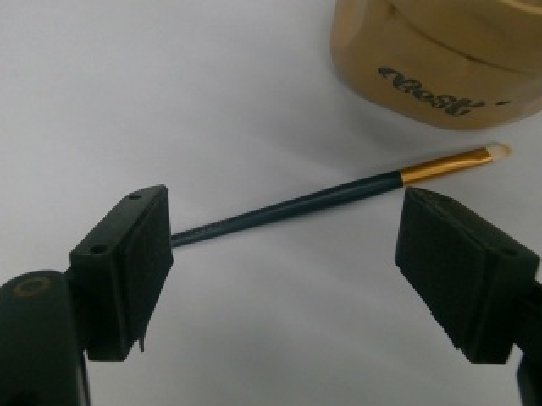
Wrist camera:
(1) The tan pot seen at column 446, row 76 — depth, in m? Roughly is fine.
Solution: 0.11
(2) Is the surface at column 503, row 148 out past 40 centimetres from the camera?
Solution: no
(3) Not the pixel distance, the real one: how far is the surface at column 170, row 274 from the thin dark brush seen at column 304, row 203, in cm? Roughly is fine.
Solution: 7
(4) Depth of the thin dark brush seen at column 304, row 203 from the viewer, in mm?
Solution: 152
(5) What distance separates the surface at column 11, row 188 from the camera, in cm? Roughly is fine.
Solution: 17
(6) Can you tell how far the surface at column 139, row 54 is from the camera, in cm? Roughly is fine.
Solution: 17
